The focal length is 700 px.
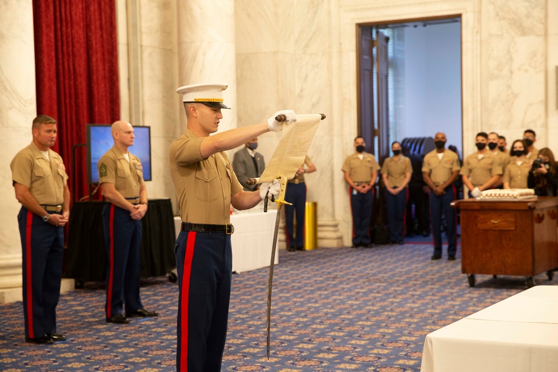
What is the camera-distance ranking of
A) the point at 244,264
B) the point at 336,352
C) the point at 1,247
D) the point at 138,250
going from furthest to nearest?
the point at 244,264 > the point at 1,247 > the point at 138,250 > the point at 336,352

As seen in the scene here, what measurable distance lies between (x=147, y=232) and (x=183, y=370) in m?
5.04

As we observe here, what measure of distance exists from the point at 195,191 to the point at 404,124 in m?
15.9

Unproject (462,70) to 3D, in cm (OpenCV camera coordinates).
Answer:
(305, -191, 1162)

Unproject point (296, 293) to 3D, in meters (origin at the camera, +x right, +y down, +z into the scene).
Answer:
(0.19, 1.18, 7.71)

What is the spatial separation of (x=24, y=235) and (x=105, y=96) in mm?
4476

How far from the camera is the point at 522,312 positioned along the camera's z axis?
2.76 meters

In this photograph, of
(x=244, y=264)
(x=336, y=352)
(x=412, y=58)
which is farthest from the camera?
(x=412, y=58)

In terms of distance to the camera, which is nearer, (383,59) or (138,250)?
(138,250)

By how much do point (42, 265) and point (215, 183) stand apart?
2.79 metres

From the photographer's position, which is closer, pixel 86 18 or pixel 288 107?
pixel 86 18

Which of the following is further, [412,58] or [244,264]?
[412,58]

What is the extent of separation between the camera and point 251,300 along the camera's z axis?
7.28 m

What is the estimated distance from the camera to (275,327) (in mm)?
6027

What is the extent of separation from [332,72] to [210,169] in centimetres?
948

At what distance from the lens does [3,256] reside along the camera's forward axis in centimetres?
750

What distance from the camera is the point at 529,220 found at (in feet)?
24.3

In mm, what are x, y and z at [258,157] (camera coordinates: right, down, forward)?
(-319, -446, 10992)

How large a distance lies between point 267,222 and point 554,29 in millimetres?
5459

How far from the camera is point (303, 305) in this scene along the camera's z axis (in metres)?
6.98

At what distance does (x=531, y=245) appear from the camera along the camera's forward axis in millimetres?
7398

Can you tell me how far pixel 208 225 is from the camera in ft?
11.0

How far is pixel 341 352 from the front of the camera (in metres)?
5.05
